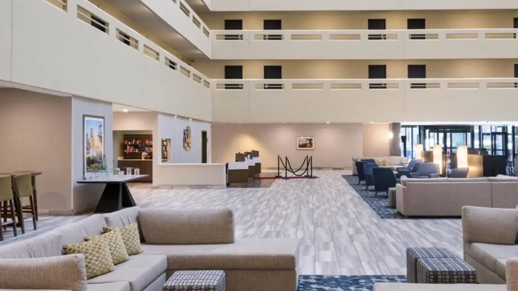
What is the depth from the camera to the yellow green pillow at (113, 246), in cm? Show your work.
Edges: (103, 232), (115, 265)
True size across the line of sight ≈ 29.9 cm
Size in pixels = sqrt((115 - 103)^2 + (265 - 232)^2) = 35 px
Focal length ≈ 510 px
Distance from the camera = focal length * true size / size in pixels = 510 * 29.9 / 35 = 435.7 cm
